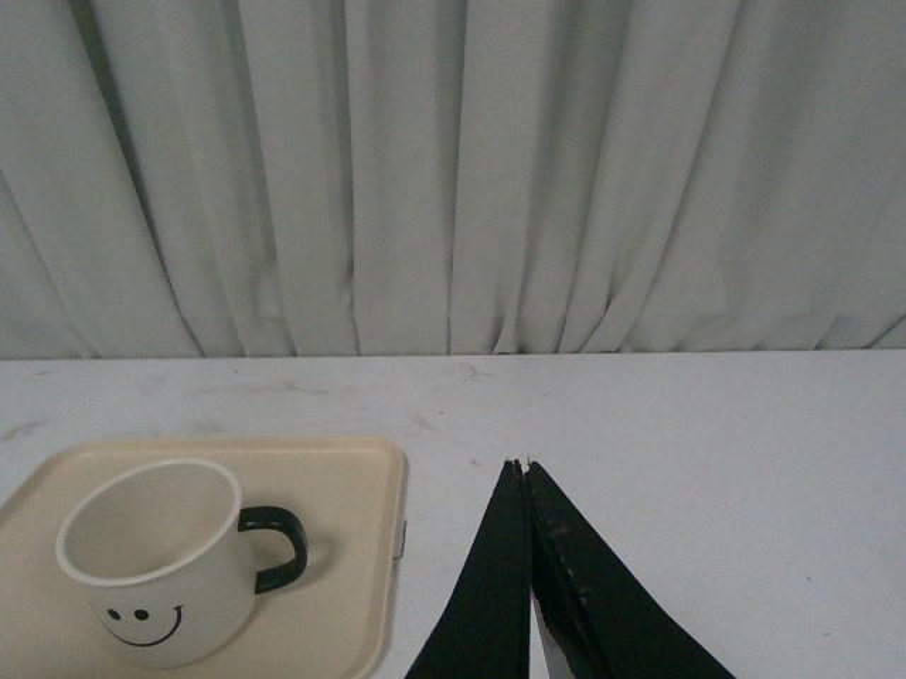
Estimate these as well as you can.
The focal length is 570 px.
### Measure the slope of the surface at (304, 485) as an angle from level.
1 deg

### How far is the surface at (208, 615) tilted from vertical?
3 deg

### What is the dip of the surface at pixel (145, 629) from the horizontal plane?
87 deg

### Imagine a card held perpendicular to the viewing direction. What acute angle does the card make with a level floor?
60 deg

